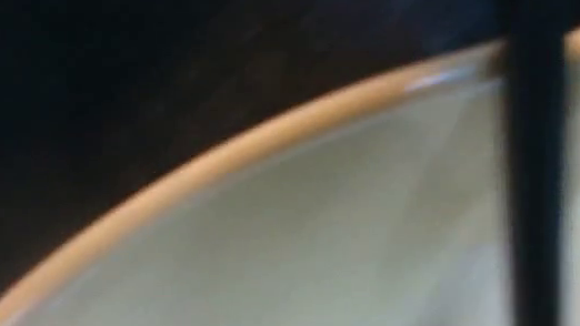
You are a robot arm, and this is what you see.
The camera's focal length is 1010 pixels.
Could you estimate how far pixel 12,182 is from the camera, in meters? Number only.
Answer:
0.187
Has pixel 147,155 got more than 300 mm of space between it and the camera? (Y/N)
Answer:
N
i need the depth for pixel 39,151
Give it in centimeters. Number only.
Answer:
18.7
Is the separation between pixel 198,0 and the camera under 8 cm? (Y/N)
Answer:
N
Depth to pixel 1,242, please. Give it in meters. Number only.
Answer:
0.187
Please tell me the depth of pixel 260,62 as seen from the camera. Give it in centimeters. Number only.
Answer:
19.0
